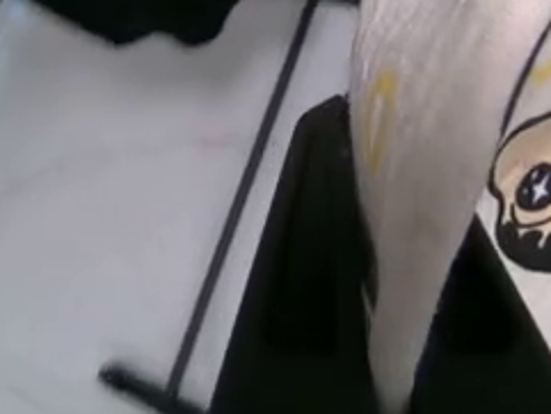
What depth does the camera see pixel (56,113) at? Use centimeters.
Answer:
144.3 cm
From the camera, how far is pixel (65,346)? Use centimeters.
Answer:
133.4 cm
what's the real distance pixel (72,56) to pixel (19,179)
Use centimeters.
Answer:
26.1 cm
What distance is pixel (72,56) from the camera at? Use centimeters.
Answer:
145.7 cm
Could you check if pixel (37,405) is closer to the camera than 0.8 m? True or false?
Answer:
False
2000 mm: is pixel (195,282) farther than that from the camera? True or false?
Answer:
False
